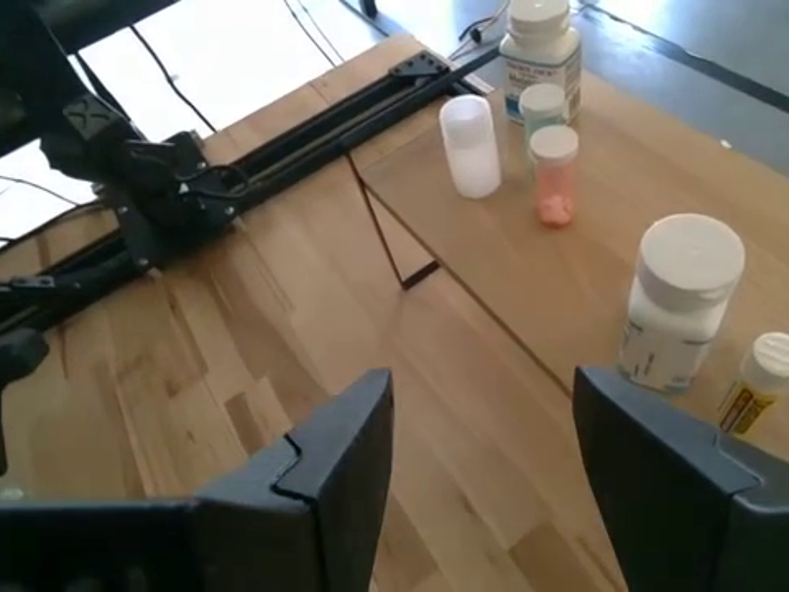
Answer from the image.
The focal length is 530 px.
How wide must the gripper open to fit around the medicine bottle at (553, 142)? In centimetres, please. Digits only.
2.4

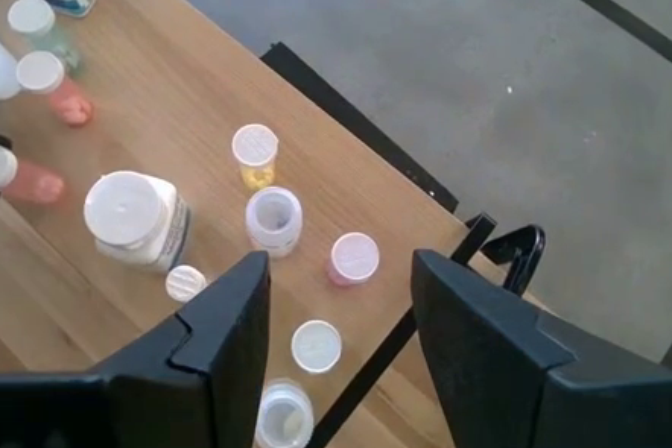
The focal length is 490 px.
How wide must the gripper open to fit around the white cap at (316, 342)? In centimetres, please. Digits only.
2.8

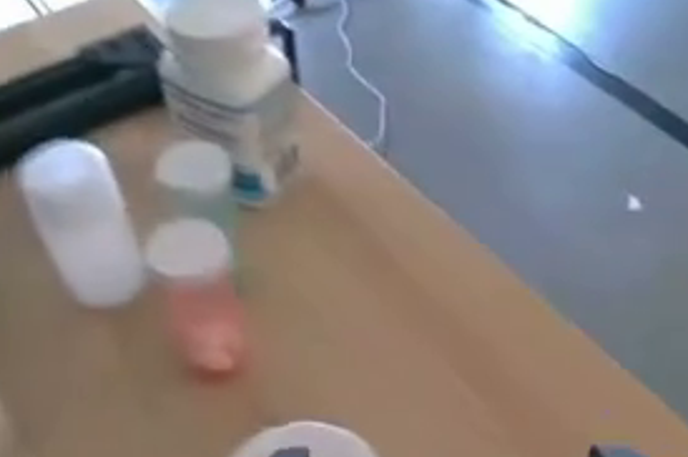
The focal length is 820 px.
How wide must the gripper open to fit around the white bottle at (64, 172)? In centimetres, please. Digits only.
3.1

